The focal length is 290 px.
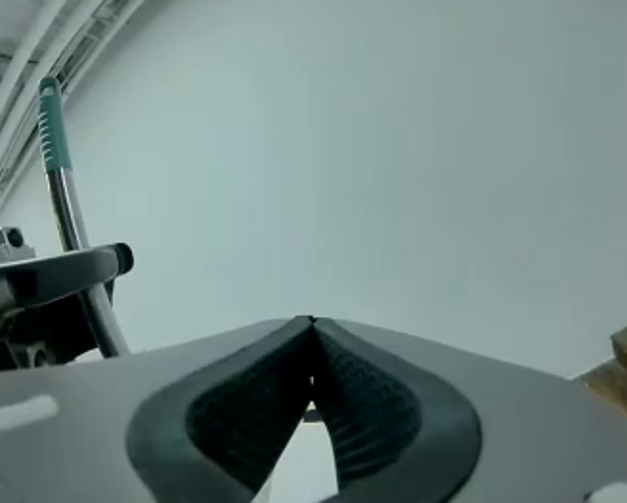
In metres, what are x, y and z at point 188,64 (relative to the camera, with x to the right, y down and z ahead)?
(-0.600, -0.844, 1.094)

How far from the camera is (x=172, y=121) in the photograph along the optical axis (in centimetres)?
118.7

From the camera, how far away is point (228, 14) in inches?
38.19

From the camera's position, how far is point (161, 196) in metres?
1.300

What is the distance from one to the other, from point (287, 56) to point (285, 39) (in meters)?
0.078

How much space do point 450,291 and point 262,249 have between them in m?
0.716

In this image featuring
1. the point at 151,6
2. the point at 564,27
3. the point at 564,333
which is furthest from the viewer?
the point at 151,6

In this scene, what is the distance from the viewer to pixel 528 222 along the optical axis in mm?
818

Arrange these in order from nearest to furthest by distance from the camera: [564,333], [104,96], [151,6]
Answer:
[564,333]
[151,6]
[104,96]

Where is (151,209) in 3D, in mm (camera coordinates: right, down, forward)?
(-813, -182, 1341)

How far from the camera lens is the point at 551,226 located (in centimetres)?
79.5

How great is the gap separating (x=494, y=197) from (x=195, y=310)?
134.7 cm

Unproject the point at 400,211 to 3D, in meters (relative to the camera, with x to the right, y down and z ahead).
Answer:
(0.295, -0.129, 0.952)

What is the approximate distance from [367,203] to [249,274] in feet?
1.891

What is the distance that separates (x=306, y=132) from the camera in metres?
0.993

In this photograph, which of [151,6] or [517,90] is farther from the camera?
[151,6]

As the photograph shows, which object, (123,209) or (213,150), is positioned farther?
(123,209)

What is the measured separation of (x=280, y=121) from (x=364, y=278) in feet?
2.189

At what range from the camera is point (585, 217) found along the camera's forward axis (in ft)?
2.444

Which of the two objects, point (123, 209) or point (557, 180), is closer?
point (557, 180)

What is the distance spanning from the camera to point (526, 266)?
2.799ft

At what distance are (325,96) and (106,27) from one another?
137.8 cm

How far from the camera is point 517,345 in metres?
0.921
